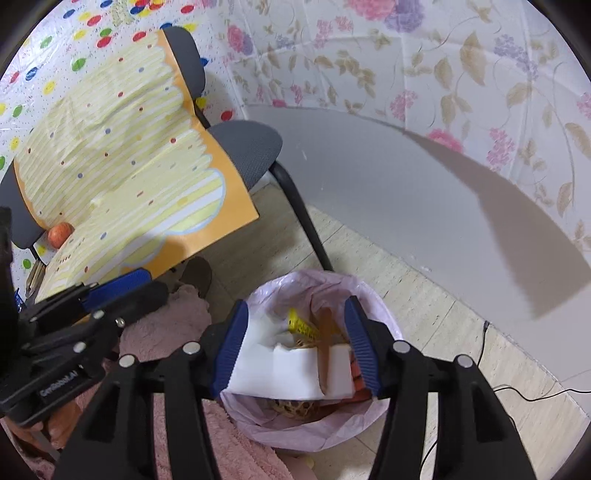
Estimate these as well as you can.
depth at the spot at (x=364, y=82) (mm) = 339
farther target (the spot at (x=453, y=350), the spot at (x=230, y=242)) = spot at (x=230, y=242)
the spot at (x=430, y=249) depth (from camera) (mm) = 503
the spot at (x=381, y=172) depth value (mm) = 484
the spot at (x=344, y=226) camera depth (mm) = 778
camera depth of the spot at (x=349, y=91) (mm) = 385
